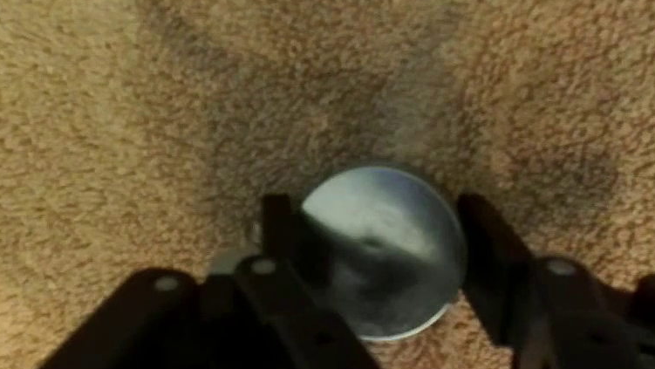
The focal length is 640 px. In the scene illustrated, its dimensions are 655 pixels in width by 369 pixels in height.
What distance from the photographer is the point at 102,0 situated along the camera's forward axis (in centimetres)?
16.1

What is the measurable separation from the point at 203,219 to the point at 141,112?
32 millimetres

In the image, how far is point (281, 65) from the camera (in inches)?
6.53

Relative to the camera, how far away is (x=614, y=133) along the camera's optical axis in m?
0.175

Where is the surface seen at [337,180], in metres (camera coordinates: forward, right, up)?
(0.158, 0.002, 0.001)

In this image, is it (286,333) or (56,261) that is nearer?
(286,333)

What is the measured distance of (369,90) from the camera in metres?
0.168

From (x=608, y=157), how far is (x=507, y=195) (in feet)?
0.091

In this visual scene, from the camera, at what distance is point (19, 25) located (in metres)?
0.159

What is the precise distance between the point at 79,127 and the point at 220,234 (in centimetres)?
4.6

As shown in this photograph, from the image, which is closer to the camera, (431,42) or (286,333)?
(286,333)

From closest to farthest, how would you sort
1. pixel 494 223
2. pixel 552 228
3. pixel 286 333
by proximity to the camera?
pixel 286 333 < pixel 494 223 < pixel 552 228

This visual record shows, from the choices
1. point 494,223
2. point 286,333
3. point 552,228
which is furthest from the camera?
point 552,228

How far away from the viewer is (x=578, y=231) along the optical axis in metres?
0.176

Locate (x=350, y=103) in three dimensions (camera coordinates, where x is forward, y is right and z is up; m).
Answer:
(0.168, 0.006, 0.021)

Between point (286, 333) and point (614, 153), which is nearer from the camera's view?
point (286, 333)

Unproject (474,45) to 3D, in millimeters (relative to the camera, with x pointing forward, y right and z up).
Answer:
(171, 37, 36)

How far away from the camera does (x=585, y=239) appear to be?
17.6 cm

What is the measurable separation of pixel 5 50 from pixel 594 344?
149 millimetres

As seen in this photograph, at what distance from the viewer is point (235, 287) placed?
0.120 metres

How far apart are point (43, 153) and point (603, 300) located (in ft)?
0.436

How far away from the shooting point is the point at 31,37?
160 millimetres

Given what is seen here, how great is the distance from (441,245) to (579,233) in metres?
0.043
